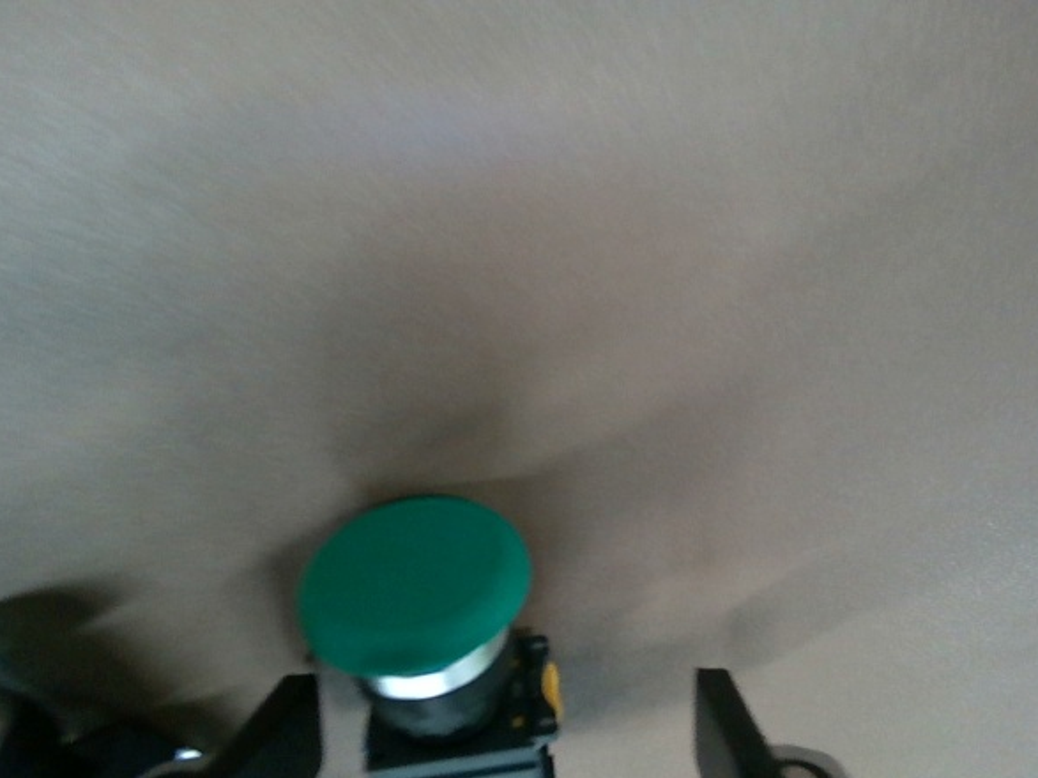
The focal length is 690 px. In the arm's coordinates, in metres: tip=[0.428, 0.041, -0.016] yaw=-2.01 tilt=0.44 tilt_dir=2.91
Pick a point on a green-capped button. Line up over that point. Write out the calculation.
Green-capped button: pixel (425, 575)
Where the gripper would land: (510, 691)
Error right in the picture ≈ -0.013 m
Error up in the picture ≈ 0.058 m
Picture right, in the arm's axes = (cos(yaw), sin(yaw)) = (cos(-2.01), sin(-2.01)) = (-0.425, -0.905)
Picture up, in the arm's axes = (-sin(yaw), cos(yaw)) = (0.905, -0.425)
Move = error right × picture right + error up × picture up = -0.013 × (-0.425, -0.905) + 0.058 × (0.905, -0.425) = (0.058, -0.013) m
New position = tip + move = (0.428, 0.041) + (0.058, -0.013) = (0.486, 0.028) m
Distance to move = √(0.058² + (-0.013)²) = 0.059 m
Lined up to begin with (within 0.02 m)? 0.059 ≥ 0.02, so no
